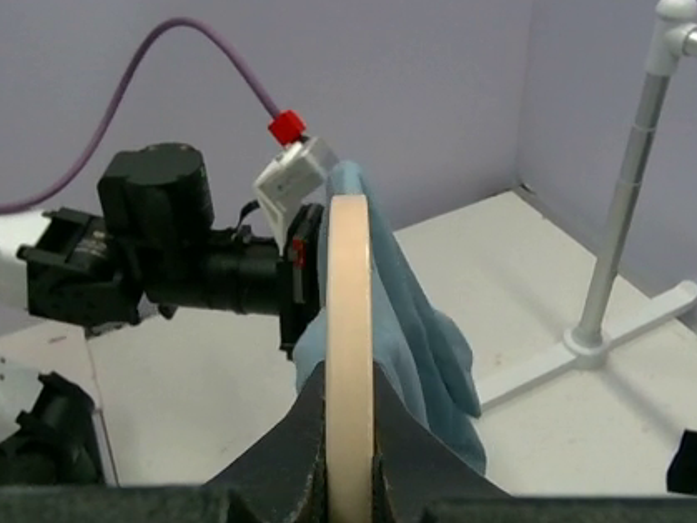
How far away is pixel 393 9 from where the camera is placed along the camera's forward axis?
875 mm

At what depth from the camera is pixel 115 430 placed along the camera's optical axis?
2.515 feet

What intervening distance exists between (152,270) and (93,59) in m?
0.396

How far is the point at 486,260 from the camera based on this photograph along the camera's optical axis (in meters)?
0.960

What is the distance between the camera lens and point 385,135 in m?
0.980

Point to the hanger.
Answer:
(348, 320)

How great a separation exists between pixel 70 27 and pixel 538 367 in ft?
2.139

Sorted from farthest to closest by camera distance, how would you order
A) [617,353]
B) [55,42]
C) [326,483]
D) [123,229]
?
[617,353] → [55,42] → [123,229] → [326,483]

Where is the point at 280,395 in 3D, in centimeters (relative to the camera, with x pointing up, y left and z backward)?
(-16.2, 8.2, -78.9)

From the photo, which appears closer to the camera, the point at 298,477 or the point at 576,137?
the point at 298,477

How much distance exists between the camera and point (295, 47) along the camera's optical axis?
84.4 cm

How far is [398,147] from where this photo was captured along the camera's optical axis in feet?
3.283

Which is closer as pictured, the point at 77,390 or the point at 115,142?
the point at 77,390

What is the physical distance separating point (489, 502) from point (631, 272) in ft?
3.193

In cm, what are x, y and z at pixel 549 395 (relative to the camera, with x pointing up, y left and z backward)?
(-15.7, -23.6, -75.7)

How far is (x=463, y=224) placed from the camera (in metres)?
1.037

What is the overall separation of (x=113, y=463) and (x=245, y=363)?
0.638 feet

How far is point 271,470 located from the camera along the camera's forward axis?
0.082 meters
